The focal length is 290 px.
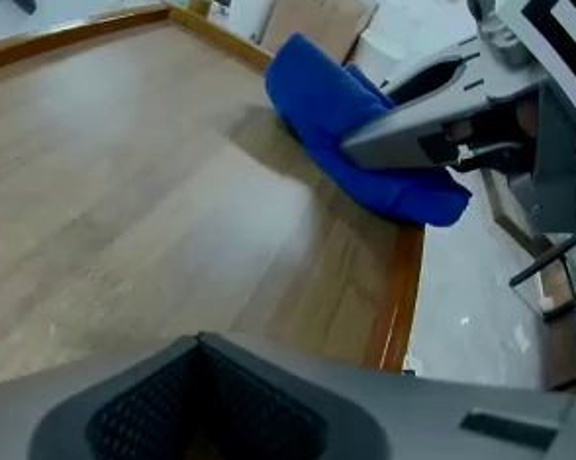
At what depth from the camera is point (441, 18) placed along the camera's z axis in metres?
2.217

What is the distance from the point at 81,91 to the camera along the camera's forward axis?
139 millimetres

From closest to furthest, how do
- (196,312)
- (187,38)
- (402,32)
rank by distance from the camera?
(196,312)
(187,38)
(402,32)

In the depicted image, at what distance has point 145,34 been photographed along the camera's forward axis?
20.2 cm

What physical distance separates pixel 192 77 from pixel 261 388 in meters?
0.209

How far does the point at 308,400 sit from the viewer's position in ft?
0.220

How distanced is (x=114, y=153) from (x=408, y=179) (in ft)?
0.581

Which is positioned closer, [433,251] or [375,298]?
[375,298]

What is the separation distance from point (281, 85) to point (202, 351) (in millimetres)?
164

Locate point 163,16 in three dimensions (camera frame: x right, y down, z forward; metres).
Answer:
(-0.111, -0.211, 0.227)

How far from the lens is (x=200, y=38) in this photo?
0.237 metres

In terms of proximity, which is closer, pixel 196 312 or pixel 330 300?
pixel 196 312

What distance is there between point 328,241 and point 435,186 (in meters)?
0.081

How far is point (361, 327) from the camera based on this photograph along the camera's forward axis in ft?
0.526

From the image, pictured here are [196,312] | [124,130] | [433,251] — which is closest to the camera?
[196,312]

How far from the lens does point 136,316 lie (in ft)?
0.343

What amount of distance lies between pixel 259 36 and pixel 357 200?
2259mm

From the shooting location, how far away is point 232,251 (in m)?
0.142

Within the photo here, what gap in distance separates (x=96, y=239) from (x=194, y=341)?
0.060m

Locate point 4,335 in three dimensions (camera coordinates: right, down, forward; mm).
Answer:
(-96, 43, 73)

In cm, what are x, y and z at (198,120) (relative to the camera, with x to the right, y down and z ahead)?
(-5.5, -7.1, 17.6)

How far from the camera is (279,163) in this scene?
191 mm

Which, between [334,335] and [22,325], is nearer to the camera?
[22,325]
